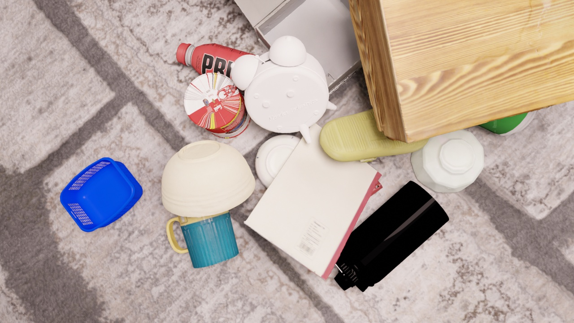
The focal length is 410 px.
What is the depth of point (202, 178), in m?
0.608
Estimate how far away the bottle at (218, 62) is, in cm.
70.7
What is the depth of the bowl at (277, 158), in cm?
69.6
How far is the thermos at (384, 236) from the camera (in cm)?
66.2
